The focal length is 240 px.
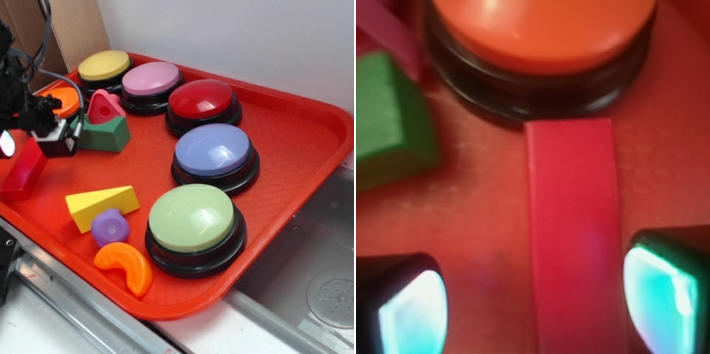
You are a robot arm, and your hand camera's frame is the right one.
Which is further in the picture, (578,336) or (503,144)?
(503,144)

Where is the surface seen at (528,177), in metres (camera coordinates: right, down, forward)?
(-0.002, 0.000, 0.077)

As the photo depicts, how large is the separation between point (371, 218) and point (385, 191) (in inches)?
0.41

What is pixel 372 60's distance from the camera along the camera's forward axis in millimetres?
64

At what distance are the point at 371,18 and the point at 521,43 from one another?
0.153ft

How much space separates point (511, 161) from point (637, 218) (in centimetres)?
5.1

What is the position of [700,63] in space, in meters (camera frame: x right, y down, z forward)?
(0.074, -0.050, 0.101)

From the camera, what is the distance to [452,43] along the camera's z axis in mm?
69

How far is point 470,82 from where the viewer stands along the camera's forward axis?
0.079 m

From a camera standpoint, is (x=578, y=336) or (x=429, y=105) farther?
(x=429, y=105)

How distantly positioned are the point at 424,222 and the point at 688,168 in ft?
0.334

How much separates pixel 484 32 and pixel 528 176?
1.64 inches

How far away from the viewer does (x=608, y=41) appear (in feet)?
0.209

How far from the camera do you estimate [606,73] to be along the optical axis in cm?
7.4

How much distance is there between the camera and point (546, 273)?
7.3 centimetres

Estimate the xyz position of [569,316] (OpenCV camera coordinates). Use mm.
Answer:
(11, 42, 71)

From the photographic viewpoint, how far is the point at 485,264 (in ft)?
0.273

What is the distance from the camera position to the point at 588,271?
73 millimetres

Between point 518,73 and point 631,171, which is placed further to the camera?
point 631,171

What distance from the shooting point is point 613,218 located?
0.076 metres
